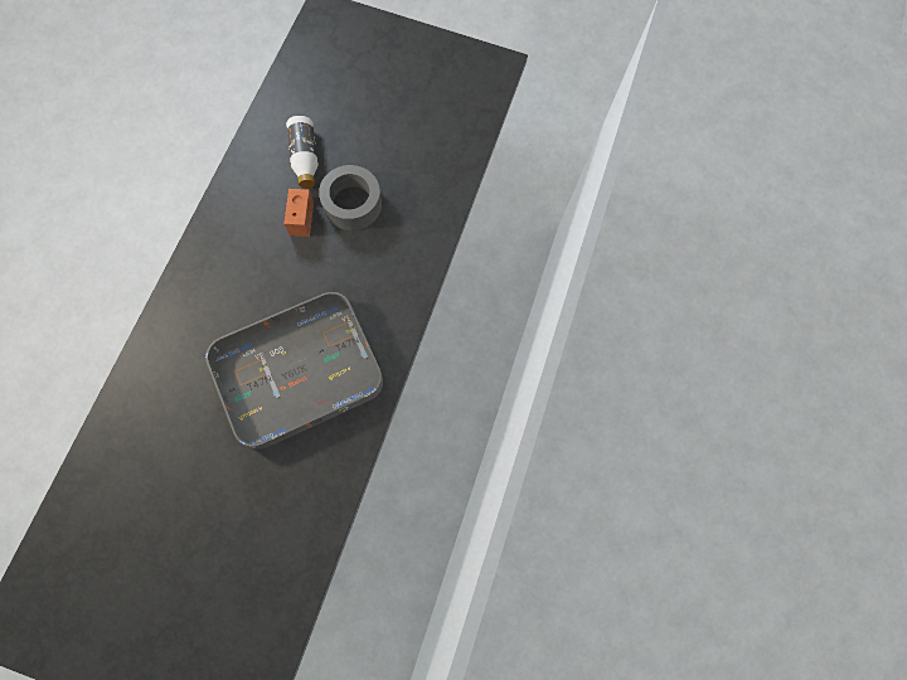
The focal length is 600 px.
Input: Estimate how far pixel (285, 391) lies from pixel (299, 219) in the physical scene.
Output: approximately 31.8 cm
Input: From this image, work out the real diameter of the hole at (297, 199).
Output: approximately 1.9 cm
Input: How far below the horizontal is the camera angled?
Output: approximately 74°
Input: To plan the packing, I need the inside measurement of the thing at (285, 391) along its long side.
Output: approximately 26.0 cm
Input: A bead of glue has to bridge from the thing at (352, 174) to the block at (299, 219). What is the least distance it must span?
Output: approximately 1.9 cm
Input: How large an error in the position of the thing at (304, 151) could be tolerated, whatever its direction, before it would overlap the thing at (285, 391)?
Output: approximately 23.5 cm
